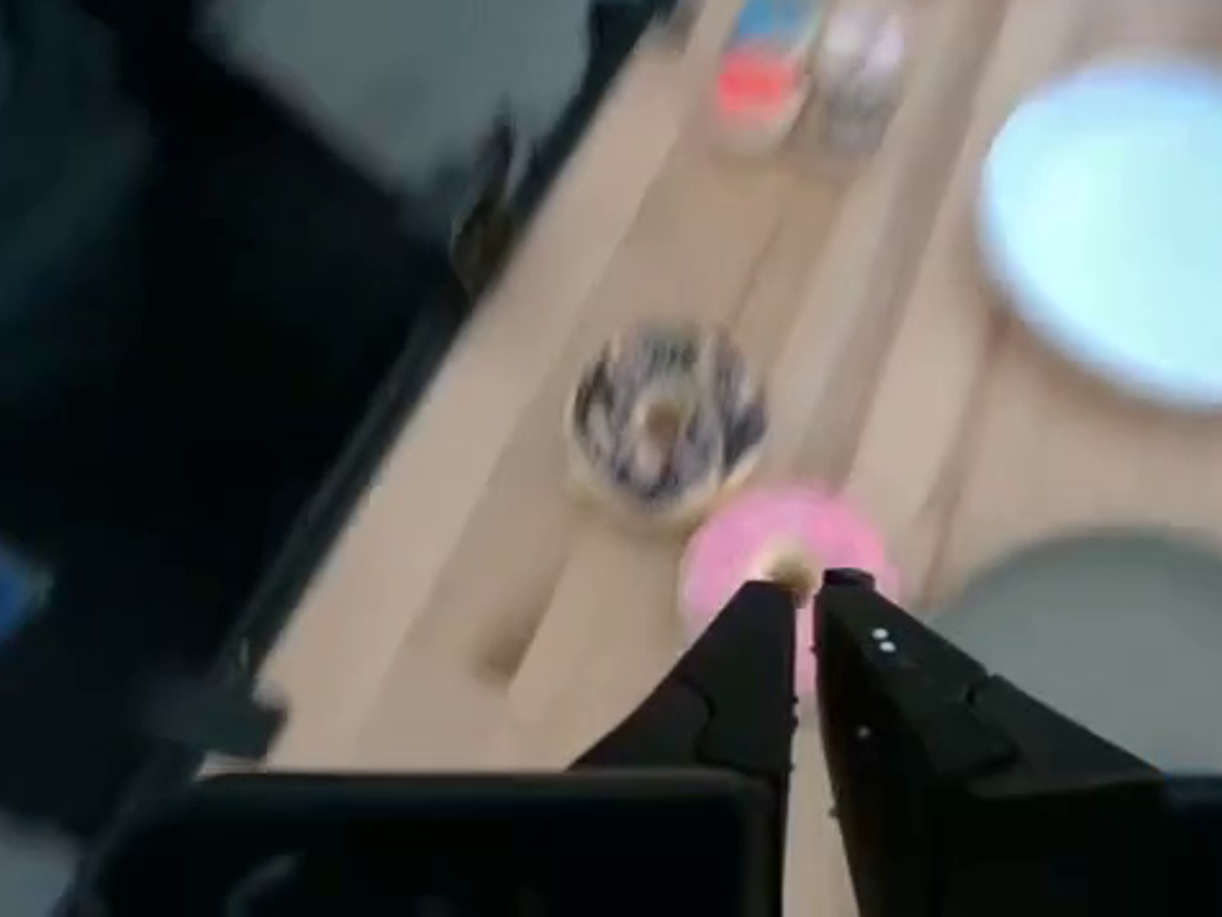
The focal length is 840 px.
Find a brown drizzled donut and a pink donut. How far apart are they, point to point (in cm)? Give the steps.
Brown drizzled donut: pixel (663, 414), depth ≈ 33.6 cm
Pink donut: pixel (789, 532), depth ≈ 31.2 cm
Offset across the image ≈ 6.6 cm
Depth offset = 33.6 - 31.2 = 2.4 cm
Straight-line distance = sqrt(offset across the image^2 + depth offset^2) = sqrt(6.6^2 + 2.4^2) = 7.0 cm
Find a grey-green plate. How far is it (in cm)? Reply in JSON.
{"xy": [1171, 646], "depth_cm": 32.1}
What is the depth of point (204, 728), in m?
0.303
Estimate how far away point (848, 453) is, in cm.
35.7
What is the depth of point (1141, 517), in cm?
34.7
